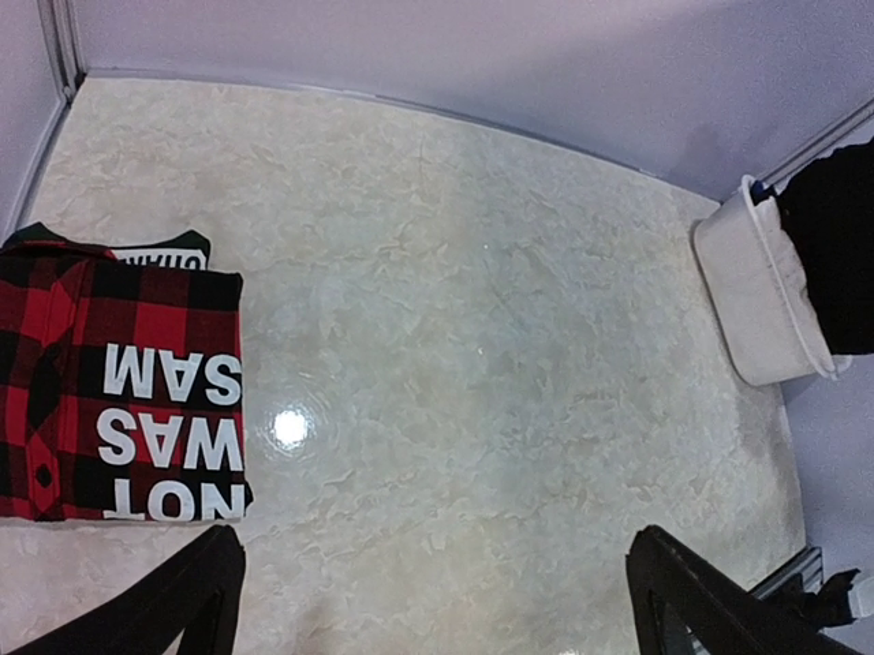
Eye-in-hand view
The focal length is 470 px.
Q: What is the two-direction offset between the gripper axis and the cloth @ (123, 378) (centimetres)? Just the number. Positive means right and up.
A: -21.3, -6.2
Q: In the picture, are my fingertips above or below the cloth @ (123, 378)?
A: below
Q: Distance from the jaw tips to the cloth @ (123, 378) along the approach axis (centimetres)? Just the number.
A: 16.4
